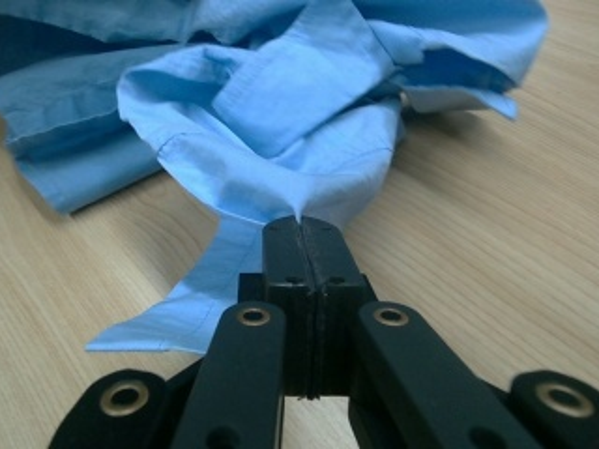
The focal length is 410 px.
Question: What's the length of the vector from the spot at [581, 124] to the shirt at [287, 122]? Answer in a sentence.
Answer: Between the spot at [581, 124] and the shirt at [287, 122], the distance is 19.1 centimeters.

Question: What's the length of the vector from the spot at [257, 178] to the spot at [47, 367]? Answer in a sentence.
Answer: Between the spot at [257, 178] and the spot at [47, 367], the distance is 11.5 centimeters.

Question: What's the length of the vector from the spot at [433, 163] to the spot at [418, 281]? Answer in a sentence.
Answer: Between the spot at [433, 163] and the spot at [418, 281], the distance is 7.7 centimeters.

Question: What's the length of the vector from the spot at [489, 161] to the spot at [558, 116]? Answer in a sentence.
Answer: Between the spot at [489, 161] and the spot at [558, 116], the distance is 6.6 centimeters.

